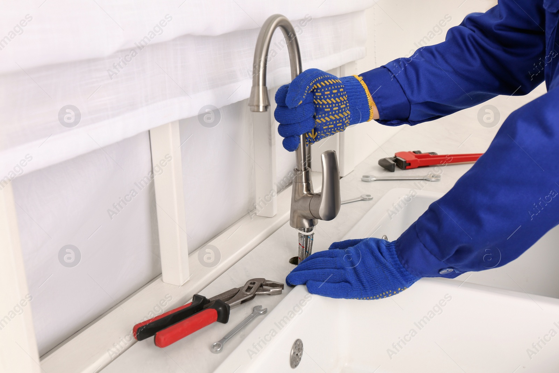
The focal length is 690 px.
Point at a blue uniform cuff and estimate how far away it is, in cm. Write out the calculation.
Position in the image: (421, 257)
Edges: (397, 239), (453, 278)
Apparent size = sqrt((453 - 397)^2 + (278 - 239)^2) = 68 px
Physical size: about 9.3 cm
Distance from the camera = focal length * physical size / apparent size = 690 * 9.3 / 68 = 94.4 cm
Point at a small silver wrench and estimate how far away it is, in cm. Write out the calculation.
Position in the image: (403, 177)
Edges: (361, 178), (440, 177)
Apparent size = sqrt((440 - 361)^2 + (178 - 177)^2) = 79 px
Physical size: about 16.6 cm
Distance from the camera = focal length * physical size / apparent size = 690 * 16.6 / 79 = 145.0 cm
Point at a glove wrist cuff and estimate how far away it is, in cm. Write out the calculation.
Position in the image: (358, 99)
Edges: (351, 75), (365, 121)
Apparent size = sqrt((365 - 351)^2 + (121 - 75)^2) = 48 px
Physical size: about 7.8 cm
Distance from the camera = focal length * physical size / apparent size = 690 * 7.8 / 48 = 112.1 cm
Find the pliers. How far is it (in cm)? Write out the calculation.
Position in the image: (202, 312)
Edges: (137, 339), (280, 283)
Apparent size = sqrt((280 - 137)^2 + (339 - 283)^2) = 154 px
Physical size: about 20.2 cm
Distance from the camera = focal length * physical size / apparent size = 690 * 20.2 / 154 = 90.5 cm
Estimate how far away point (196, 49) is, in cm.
92.2
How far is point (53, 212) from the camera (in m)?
0.87
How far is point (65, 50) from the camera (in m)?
0.73
